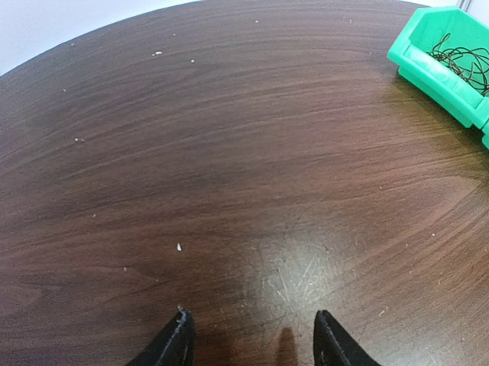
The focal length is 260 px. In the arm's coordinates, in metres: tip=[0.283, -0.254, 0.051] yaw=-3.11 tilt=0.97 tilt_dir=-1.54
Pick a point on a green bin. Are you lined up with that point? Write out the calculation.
Green bin: pixel (430, 23)
Where the gripper would land, going straight down: (253, 325)
Error right in the image ~ 0.199 m
Error up in the image ~ 0.260 m
Image right, in the arm's axes = (cos(yaw), sin(yaw)) = (cos(-3.11), sin(-3.11)) = (-1.000, -0.032)
Image up, in the arm's axes = (-sin(yaw), cos(yaw)) = (0.032, -1.000)
Move = error right * image right + error up * image up = 0.199 * (-1.000, -0.032) + 0.260 * (0.032, -1.000) = (-0.191, -0.266) m
New position = tip + move = (0.283, -0.254) + (-0.191, -0.266) = (0.092, -0.520) m
Length of the move = sqrt((-0.191)**2 + (-0.266)**2) = 0.327 m
Lined up (within 0.02 m)? 0.327 >= 0.02, so no
